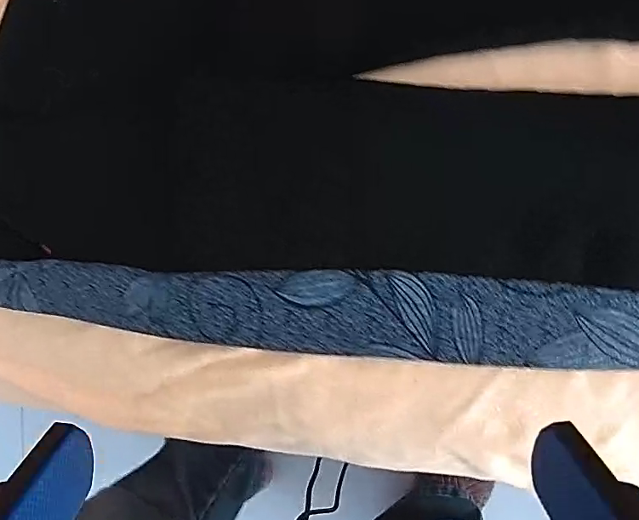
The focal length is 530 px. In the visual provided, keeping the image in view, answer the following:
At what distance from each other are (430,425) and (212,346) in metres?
0.149

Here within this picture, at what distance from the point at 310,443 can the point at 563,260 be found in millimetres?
206

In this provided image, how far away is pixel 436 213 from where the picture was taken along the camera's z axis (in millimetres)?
278

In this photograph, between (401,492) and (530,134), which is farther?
(401,492)

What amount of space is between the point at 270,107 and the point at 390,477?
63.6 cm

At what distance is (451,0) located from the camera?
0.308m

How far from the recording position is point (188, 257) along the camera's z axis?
322mm

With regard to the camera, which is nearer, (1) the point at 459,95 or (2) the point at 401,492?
(1) the point at 459,95

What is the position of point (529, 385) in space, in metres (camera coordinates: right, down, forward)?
(0.121, 0.072, 0.278)

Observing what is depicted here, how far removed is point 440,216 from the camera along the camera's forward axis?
278mm

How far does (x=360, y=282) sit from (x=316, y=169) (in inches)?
2.69

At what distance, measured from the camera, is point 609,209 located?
0.250 metres

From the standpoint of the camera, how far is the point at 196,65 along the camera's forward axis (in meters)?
0.355

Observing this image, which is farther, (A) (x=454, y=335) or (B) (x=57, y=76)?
(B) (x=57, y=76)

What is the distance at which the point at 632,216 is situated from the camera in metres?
0.246

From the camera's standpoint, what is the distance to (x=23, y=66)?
39.4 centimetres

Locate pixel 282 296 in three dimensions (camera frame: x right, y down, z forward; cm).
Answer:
(-2.2, 2.1, 30.4)

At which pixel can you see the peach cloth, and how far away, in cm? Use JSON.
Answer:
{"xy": [409, 414], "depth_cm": 30.4}
